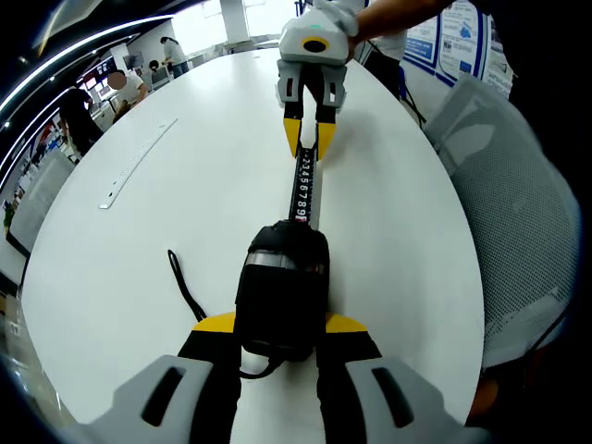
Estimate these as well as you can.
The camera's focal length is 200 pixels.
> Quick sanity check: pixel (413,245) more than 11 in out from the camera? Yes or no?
No
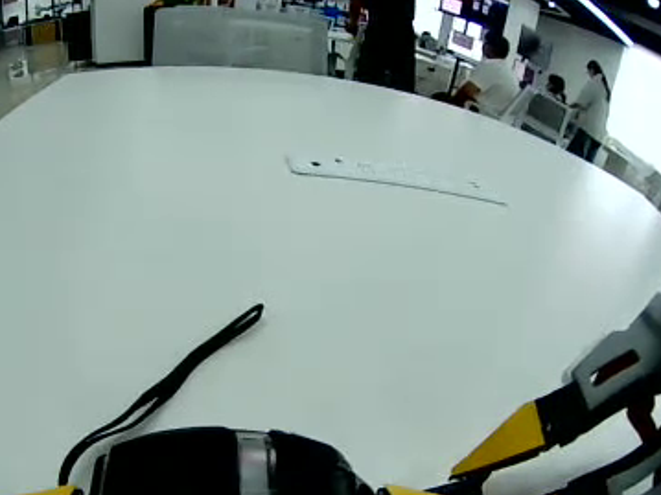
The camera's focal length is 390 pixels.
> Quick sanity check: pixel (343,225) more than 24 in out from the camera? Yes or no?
No
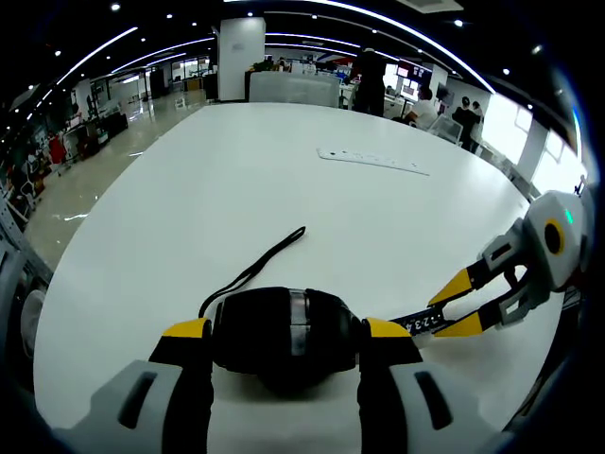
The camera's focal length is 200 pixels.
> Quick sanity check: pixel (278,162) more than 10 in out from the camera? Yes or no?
Yes
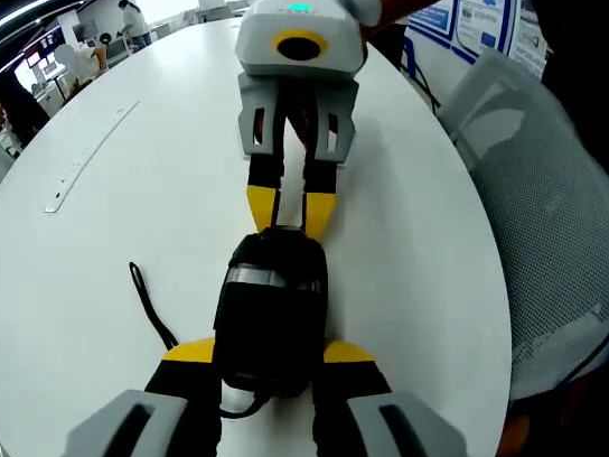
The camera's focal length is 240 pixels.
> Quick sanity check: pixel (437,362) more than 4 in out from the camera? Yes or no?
Yes
